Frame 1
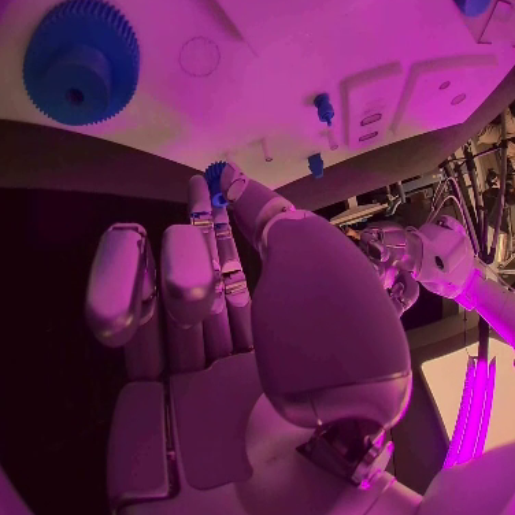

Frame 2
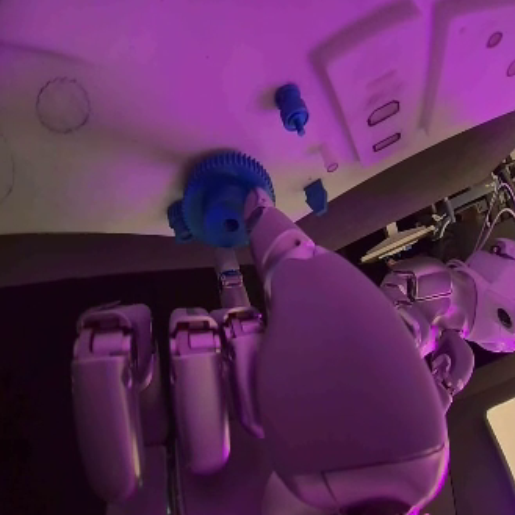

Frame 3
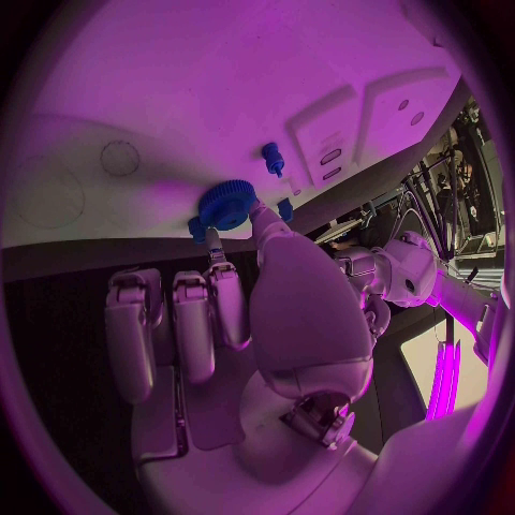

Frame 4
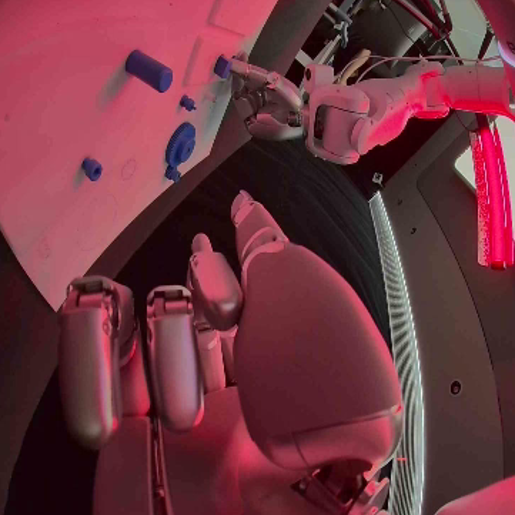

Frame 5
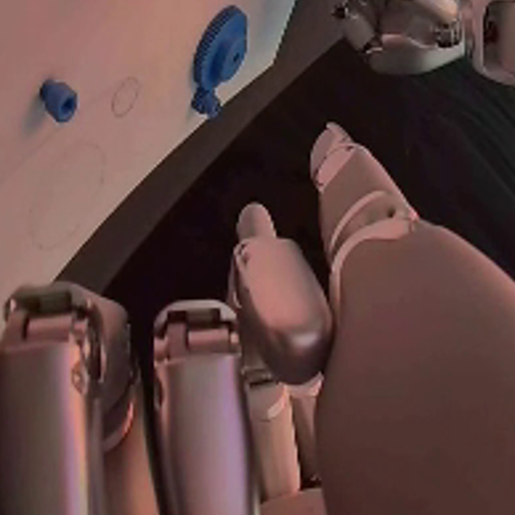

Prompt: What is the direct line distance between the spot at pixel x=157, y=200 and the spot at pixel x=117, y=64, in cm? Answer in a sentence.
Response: Going straight from the spot at pixel x=157, y=200 to the spot at pixel x=117, y=64 covers 18.4 cm.

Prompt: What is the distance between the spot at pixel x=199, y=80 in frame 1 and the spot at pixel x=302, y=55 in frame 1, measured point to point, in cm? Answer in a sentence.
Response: From the spot at pixel x=199, y=80 in frame 1 to the spot at pixel x=302, y=55 in frame 1 it is 6.4 cm.

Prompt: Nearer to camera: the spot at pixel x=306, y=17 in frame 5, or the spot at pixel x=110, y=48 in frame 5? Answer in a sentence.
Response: Of the spot at pixel x=306, y=17 in frame 5 and the spot at pixel x=110, y=48 in frame 5, the lower depth value goes to the spot at pixel x=110, y=48 in frame 5.

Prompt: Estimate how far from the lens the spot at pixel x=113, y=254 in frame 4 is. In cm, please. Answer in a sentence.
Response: The camera sees the spot at pixel x=113, y=254 in frame 4 at a depth of 25.0 cm.

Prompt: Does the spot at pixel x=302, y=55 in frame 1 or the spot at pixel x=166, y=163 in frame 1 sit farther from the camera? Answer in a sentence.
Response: Checking the spot at pixel x=302, y=55 in frame 1 against the spot at pixel x=166, y=163 in frame 1, the farther from the camera turns out to be the spot at pixel x=166, y=163 in frame 1.

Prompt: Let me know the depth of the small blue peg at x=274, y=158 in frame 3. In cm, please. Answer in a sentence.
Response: The z-distance from the camera to the small blue peg at x=274, y=158 in frame 3 is 9.4 cm.

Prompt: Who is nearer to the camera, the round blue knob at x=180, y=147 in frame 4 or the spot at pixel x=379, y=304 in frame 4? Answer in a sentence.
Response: Looking at the round blue knob at x=180, y=147 in frame 4 and the spot at pixel x=379, y=304 in frame 4, what sits nearer the lens is the round blue knob at x=180, y=147 in frame 4.

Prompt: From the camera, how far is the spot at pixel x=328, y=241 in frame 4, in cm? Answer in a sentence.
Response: From where the picture was taken, the spot at pixel x=328, y=241 in frame 4 is about 136.1 cm away.

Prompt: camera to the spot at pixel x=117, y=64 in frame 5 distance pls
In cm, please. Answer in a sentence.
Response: The distance from the camera to the spot at pixel x=117, y=64 in frame 5 comes out to 19.5 cm.

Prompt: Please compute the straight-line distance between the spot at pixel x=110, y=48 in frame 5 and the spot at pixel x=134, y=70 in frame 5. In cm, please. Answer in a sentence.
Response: Measured point to point, the spot at pixel x=110, y=48 in frame 5 and the spot at pixel x=134, y=70 in frame 5 are 3.5 cm apart.

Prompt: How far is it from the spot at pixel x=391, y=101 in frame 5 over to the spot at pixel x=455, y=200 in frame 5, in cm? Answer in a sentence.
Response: Taking depth into account, the spot at pixel x=391, y=101 in frame 5 and the spot at pixel x=455, y=200 in frame 5 are 38.8 cm apart.

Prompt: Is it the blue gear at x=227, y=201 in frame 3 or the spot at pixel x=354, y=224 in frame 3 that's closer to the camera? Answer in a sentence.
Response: Comparing the blue gear at x=227, y=201 in frame 3 with the spot at pixel x=354, y=224 in frame 3, the nearer to the camera is the blue gear at x=227, y=201 in frame 3.

